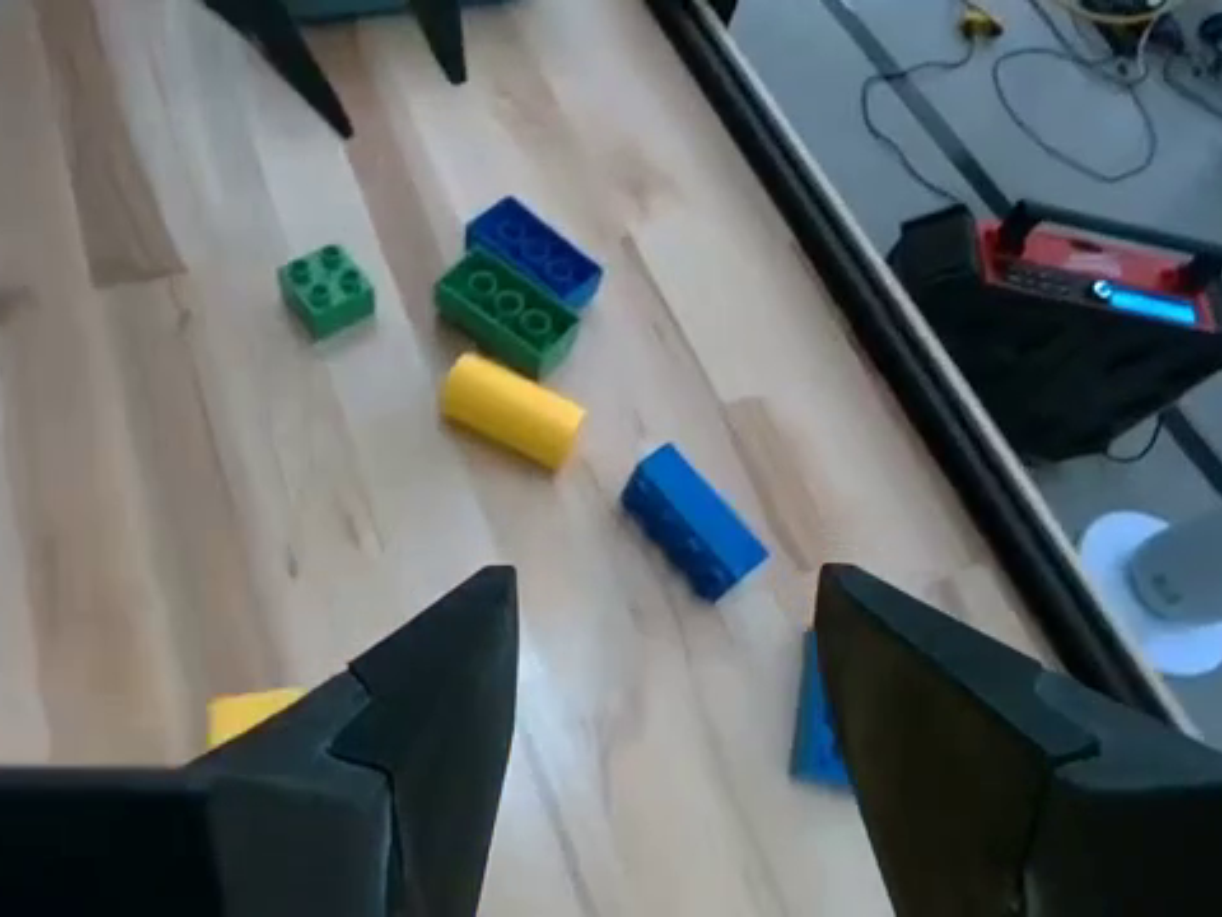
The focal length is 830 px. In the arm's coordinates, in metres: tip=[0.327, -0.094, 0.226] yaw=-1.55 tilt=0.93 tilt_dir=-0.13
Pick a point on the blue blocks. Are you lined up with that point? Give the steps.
Blue blocks: at (693, 520)
Spot straight below the gripper: (495, 838)
Error right in the picture ≈ 0.072 m
Error up in the picture ≈ 0.118 m
Picture right, in the arm's axes = (cos(yaw), sin(yaw)) = (cos(-1.55), sin(-1.55)) = (0.021, -1.000)
Picture up, in the arm's axes = (-sin(yaw), cos(yaw)) = (1.000, 0.021)
Move = error right × picture right + error up × picture up = 0.072 × (0.021, -1.000) + 0.118 × (1.000, 0.021) = (0.120, -0.070) m
Target = tip + move = (0.327, -0.094) + (0.120, -0.070) = (0.447, -0.164) m
Distance to move = √(0.120² + (-0.070)²) = 0.139 m
Lined up (within 0.02 m)? 0.139 ≥ 0.02, so no
